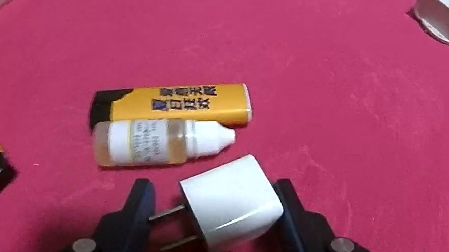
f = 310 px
If the arm is centered on the dropper bottle @ (160, 145) and needs to be centered on the white plug, does it move left or right in the camera view?

Right.

If an outpainting tool extended the scene outward past the dropper bottle @ (160, 145), away from the white plug, which border would grow, left or right?

Left.

